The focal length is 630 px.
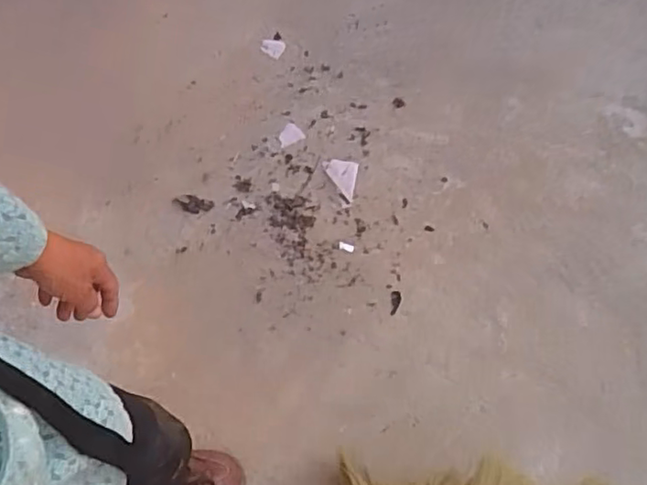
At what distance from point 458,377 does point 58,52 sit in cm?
112.1

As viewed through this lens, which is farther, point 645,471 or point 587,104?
point 587,104

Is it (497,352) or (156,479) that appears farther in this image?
(497,352)

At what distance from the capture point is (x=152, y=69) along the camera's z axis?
141.7 cm

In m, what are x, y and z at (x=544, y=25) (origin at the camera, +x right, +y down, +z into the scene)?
(0.510, -0.504, 1.534)

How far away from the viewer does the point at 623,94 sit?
1477 millimetres

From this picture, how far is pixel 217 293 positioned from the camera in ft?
4.042

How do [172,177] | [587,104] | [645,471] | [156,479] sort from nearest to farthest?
[156,479]
[645,471]
[172,177]
[587,104]

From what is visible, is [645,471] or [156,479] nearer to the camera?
[156,479]

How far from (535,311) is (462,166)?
1.104 ft

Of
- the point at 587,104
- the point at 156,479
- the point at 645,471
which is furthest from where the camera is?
the point at 587,104

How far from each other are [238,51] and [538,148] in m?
0.698

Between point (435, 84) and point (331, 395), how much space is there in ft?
2.416

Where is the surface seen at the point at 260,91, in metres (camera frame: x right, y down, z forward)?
(-0.142, -0.335, 1.410)

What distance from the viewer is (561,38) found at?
1.530 meters

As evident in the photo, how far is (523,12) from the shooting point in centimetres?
153.8

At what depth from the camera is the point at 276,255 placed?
4.163 ft

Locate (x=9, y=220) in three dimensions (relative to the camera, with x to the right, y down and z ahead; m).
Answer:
(-0.239, -0.017, 0.462)

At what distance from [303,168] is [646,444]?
82.1 cm

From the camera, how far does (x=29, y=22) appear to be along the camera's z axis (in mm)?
1461

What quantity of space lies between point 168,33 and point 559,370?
1104 mm

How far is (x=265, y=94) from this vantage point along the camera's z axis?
1.407 metres

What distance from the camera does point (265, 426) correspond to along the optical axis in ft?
3.739
